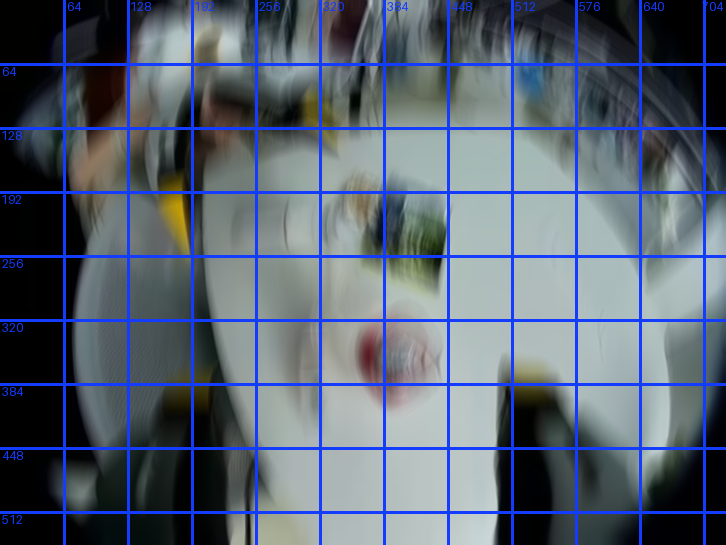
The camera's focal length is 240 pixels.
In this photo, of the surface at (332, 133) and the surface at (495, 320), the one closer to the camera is the surface at (332, 133).
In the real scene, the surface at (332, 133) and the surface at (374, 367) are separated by 19.6 centimeters, point to point.
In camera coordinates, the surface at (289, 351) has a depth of 26.3 centimeters.
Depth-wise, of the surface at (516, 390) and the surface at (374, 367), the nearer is the surface at (516, 390).
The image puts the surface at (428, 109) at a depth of 206.0 centimeters.
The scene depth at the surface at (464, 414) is 23.5 centimeters.
